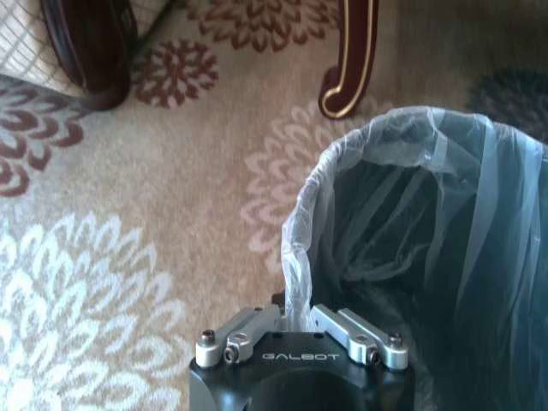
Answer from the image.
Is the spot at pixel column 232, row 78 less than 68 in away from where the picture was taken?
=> Yes
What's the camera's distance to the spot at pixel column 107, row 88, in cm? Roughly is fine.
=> 70 cm
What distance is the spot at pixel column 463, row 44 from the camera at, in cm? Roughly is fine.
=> 86 cm
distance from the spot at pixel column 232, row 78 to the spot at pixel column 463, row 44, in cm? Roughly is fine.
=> 72 cm
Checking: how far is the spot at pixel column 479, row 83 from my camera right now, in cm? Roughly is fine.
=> 77 cm
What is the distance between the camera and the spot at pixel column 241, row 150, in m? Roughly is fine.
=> 0.67 m
